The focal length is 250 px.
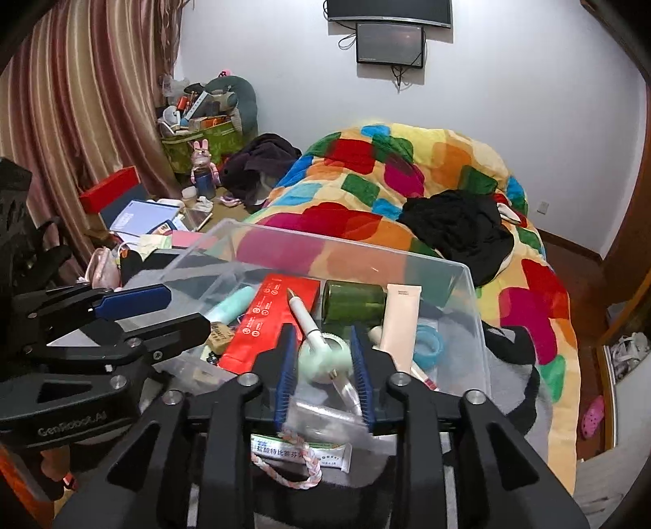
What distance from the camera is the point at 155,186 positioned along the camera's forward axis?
1.49 m

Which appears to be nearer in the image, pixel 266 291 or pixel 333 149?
pixel 266 291

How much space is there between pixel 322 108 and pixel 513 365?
1732 mm

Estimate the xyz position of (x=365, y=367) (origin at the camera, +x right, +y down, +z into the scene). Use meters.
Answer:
(0.017, 0.036, 0.086)

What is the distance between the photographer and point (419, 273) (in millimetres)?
223

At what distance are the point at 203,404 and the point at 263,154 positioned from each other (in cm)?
97.3

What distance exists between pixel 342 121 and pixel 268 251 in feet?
5.12

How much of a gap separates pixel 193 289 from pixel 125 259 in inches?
20.79

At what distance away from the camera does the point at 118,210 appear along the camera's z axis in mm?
801

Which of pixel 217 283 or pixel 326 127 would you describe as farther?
pixel 326 127

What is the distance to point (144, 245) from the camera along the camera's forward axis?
65.1 centimetres

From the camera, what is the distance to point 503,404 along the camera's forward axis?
0.16 metres

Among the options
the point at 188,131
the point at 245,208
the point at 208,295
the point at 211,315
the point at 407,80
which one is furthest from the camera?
the point at 188,131

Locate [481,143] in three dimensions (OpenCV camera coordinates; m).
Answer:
(0.566, -0.447, 0.667)

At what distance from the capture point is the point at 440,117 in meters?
1.23

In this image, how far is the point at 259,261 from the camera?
0.909 feet

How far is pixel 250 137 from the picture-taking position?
1.63m

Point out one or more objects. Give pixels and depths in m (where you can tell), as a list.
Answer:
- pale green tube (324, 358): 0.175 m
- white pen (303, 315): 0.202 m
- red packet (267, 322): 0.208 m
- clear box (462, 325)
- dark green bottle (353, 302): 0.219 m
